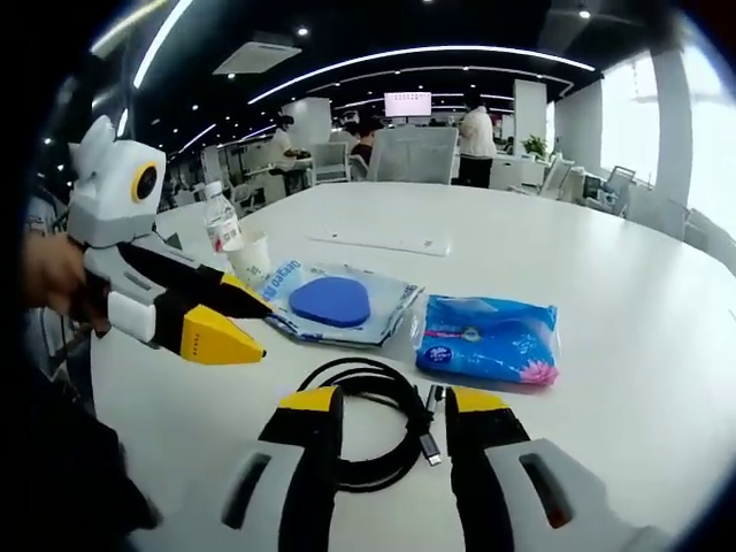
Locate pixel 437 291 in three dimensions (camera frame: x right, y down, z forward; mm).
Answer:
(66, 14, 321)

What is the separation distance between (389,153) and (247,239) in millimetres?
966

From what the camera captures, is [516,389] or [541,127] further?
[541,127]

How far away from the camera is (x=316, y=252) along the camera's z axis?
449mm

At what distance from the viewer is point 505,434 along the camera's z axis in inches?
2.64

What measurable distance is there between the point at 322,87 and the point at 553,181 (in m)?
5.13

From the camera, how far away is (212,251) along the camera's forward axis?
20.70 inches

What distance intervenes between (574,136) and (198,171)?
7.54 meters

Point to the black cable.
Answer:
[368,420]

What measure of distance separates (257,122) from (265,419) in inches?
243.22

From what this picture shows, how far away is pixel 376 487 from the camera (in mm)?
127

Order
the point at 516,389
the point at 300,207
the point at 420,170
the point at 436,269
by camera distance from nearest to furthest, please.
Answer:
the point at 516,389 → the point at 436,269 → the point at 300,207 → the point at 420,170

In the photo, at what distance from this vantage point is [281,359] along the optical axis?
0.24 meters

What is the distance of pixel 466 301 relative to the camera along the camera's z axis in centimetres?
22.2

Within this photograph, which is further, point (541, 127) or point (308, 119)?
point (308, 119)

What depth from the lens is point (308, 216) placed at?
0.66 metres

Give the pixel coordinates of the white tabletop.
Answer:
[644,263]

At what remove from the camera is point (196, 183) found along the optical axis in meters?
3.80

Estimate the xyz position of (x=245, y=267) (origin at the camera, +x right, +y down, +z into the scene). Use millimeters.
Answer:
(-205, -19, 308)
